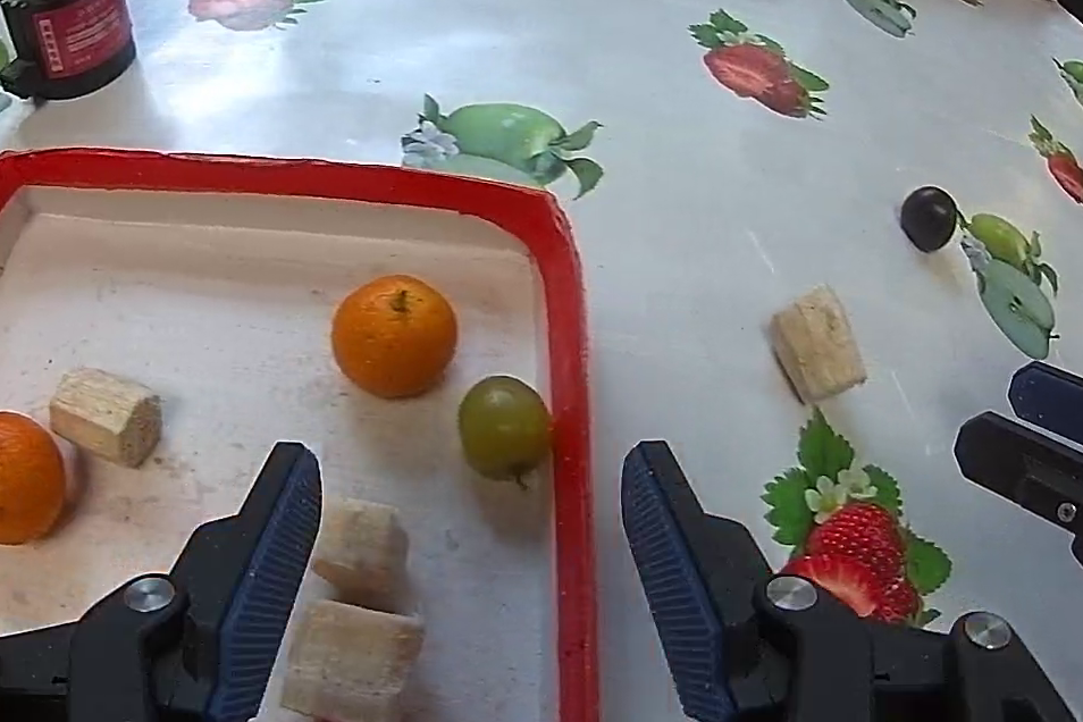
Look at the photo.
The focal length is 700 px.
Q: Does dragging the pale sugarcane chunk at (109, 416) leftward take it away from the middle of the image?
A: yes
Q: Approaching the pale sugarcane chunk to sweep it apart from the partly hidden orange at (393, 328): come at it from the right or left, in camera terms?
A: right
